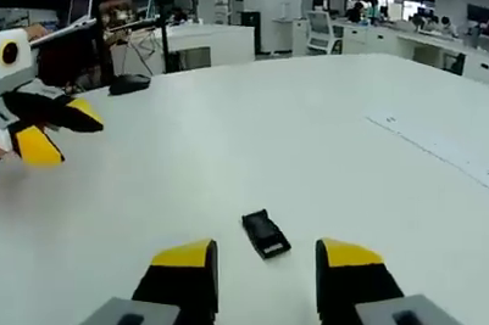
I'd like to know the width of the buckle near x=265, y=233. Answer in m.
About 0.022 meters.

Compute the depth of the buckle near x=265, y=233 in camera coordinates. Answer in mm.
About 171 millimeters.

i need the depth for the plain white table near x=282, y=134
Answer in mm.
About 314 millimeters.

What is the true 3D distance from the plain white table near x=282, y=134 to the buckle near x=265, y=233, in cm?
About 15.9 centimeters.

